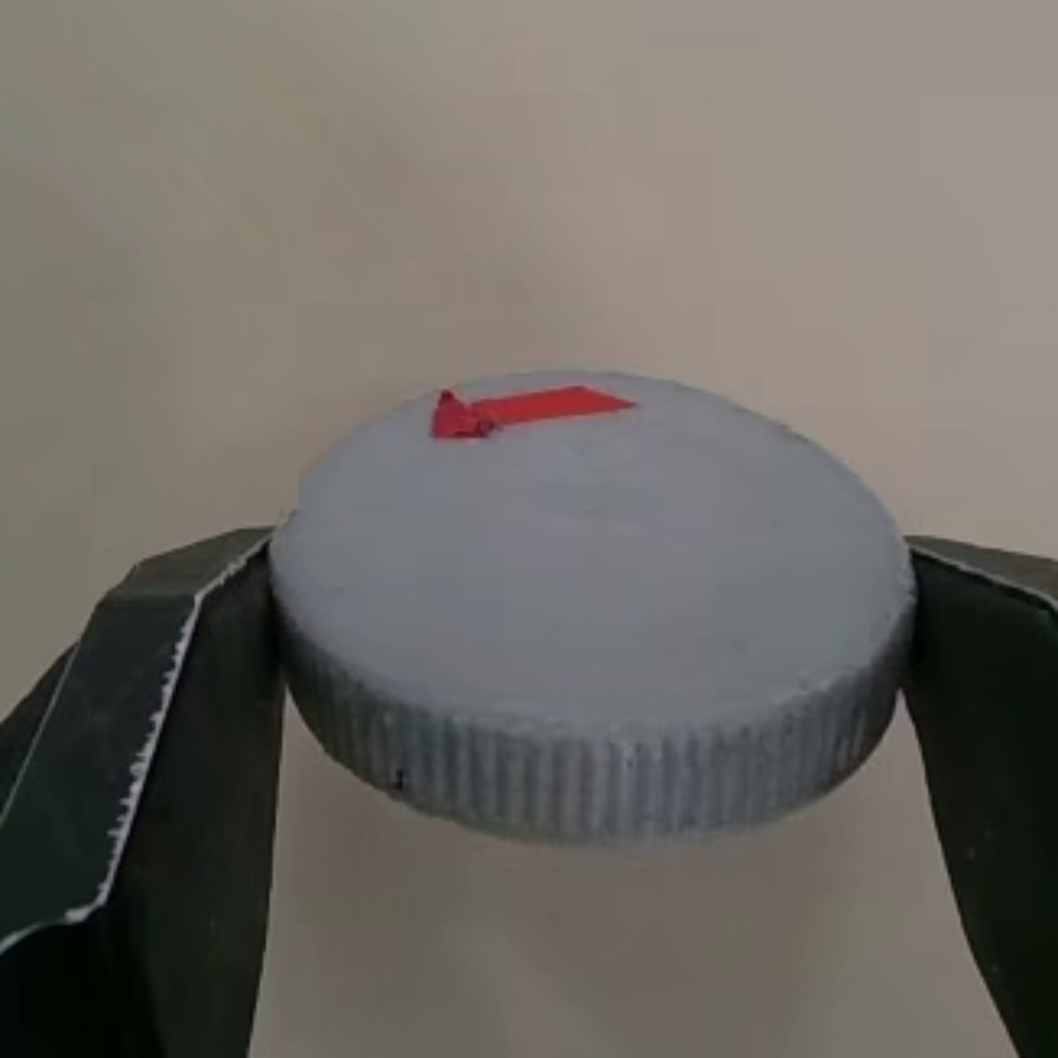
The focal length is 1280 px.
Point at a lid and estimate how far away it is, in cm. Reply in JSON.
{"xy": [595, 598], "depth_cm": 8.6}
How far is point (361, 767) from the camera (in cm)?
8.1
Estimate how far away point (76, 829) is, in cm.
6.1
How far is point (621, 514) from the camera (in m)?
0.095
